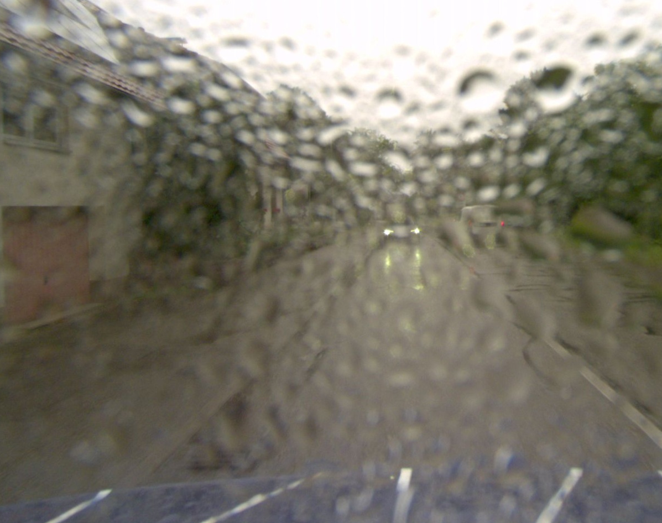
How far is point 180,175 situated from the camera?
10980 mm

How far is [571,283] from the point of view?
10331 millimetres

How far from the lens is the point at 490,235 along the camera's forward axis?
2288 cm

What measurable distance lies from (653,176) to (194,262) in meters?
14.7

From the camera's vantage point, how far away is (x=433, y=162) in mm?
69205

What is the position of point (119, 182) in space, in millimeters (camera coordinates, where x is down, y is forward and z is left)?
(-1680, 11111, 4236)

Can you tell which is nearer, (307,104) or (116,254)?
(116,254)

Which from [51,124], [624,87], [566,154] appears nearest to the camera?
[51,124]

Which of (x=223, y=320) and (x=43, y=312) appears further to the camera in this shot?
(x=43, y=312)

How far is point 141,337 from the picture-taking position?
7664mm

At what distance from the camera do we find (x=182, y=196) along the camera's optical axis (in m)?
11.0

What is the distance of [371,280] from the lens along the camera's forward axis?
12558 mm

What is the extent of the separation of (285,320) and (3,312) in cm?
424

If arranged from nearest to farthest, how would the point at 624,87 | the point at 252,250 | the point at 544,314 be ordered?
the point at 544,314, the point at 252,250, the point at 624,87

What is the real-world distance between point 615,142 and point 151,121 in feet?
51.2

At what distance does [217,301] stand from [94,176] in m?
3.29

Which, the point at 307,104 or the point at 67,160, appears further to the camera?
the point at 307,104

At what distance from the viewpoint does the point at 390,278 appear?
1265 cm

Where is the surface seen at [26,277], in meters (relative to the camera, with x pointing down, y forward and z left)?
(0.21, 9.15, 4.82)

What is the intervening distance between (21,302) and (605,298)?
32.3ft

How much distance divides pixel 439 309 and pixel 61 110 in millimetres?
7383

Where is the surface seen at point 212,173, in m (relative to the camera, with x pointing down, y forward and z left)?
(-1.89, 11.02, 2.38)

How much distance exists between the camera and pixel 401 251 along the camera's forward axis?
20.7 m
